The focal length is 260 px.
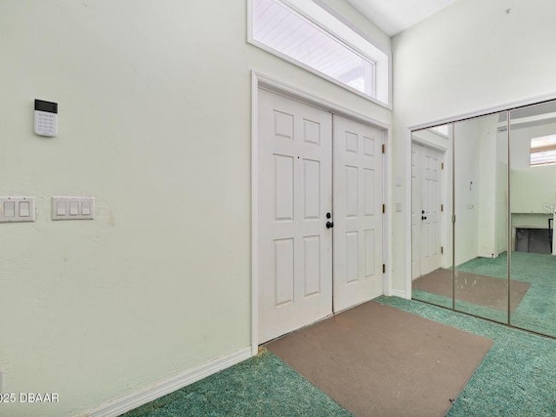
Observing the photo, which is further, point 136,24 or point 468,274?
point 468,274

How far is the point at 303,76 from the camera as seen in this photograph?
88.0 inches

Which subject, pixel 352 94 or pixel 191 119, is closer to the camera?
pixel 191 119

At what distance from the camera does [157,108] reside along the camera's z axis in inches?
61.1

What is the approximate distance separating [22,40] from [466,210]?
3520 millimetres

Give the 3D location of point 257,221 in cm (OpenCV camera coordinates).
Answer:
(-15, 10, 195)

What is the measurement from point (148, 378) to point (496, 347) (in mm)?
2478

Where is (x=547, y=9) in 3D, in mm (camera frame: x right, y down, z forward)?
(2222, -1639, 1974)

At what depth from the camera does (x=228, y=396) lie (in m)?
1.52

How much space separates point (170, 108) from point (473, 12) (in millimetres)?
2973

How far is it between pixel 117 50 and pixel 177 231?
105 centimetres

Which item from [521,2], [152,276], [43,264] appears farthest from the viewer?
[521,2]

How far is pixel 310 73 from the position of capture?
2.28 meters

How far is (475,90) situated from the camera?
239 centimetres

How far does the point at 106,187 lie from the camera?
142cm

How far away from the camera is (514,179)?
2210mm

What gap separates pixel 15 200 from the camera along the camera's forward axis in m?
1.21

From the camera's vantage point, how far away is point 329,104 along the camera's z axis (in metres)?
2.41

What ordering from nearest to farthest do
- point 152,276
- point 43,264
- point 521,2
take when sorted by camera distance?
1. point 43,264
2. point 152,276
3. point 521,2

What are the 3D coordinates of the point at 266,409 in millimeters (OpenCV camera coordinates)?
(-59, 1100, 1402)

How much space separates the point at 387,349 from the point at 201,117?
7.13 feet

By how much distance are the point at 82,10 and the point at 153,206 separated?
3.41 ft

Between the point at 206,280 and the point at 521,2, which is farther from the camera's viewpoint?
the point at 521,2
